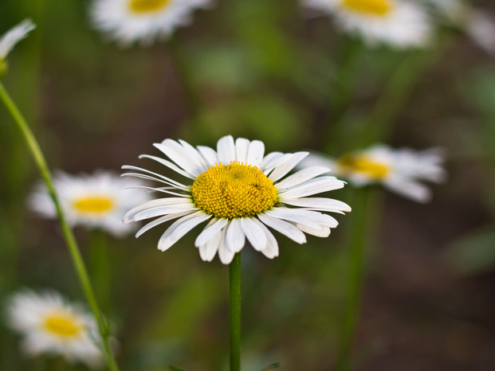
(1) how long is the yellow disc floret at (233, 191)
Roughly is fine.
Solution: 0.02 m
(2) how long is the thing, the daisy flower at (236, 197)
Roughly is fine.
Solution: 0.05 m
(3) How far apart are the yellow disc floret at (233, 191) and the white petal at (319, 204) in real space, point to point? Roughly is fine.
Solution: 0.02 m
